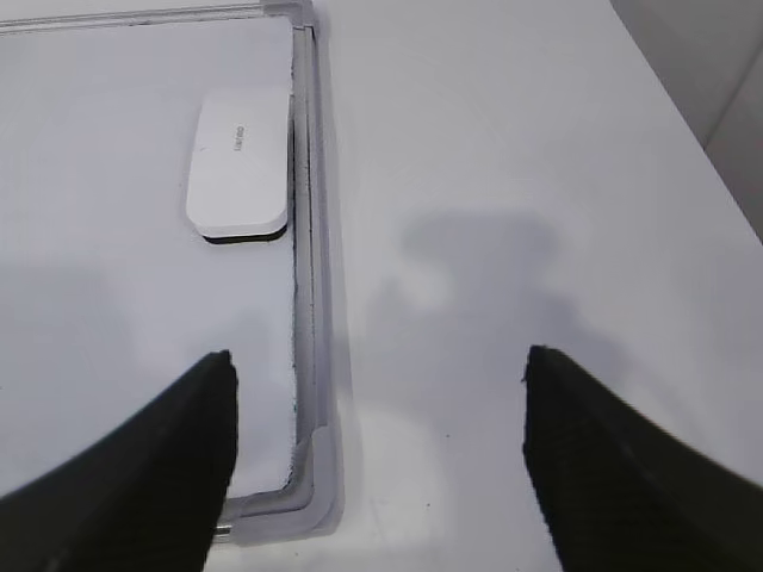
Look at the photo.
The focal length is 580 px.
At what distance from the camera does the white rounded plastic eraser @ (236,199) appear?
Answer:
about 35.5 centimetres
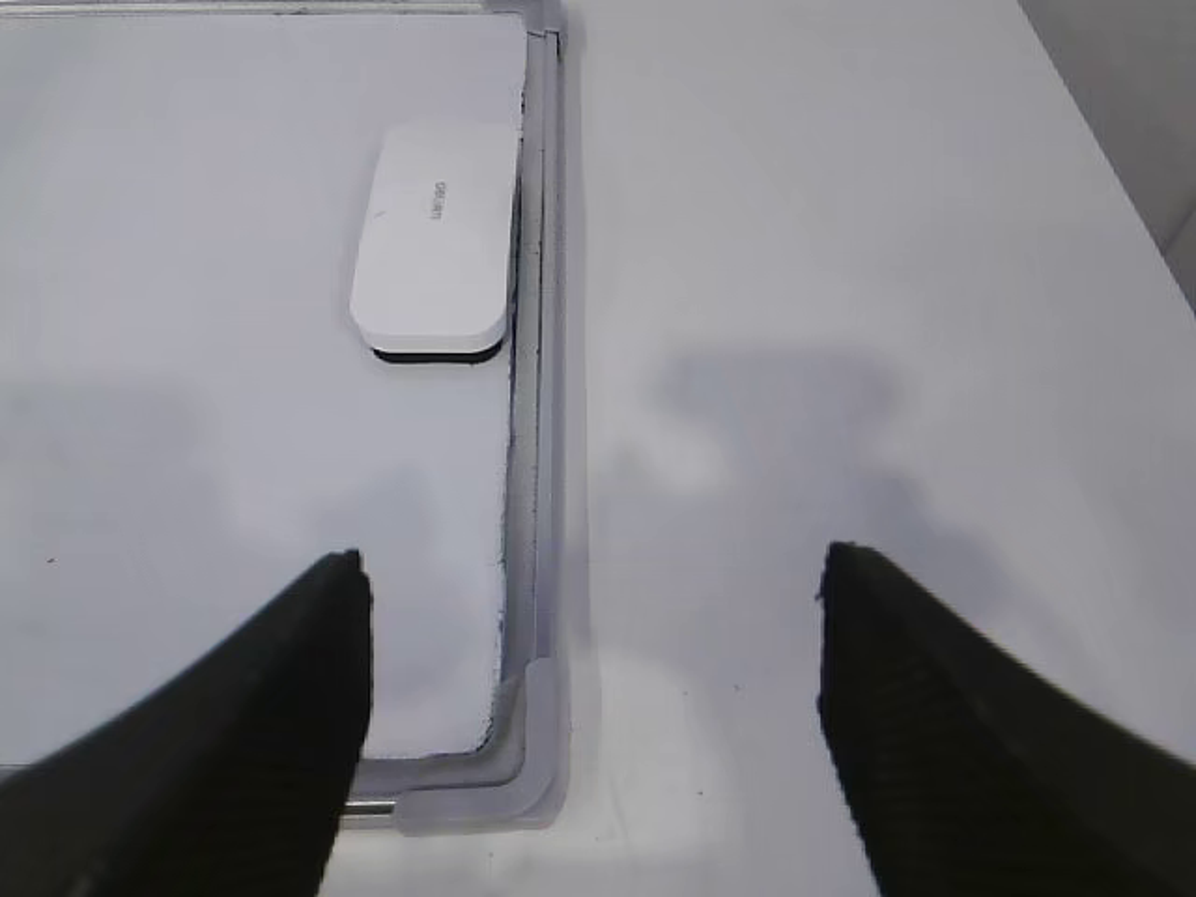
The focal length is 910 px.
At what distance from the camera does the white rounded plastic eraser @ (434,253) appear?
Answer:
about 36.8 centimetres
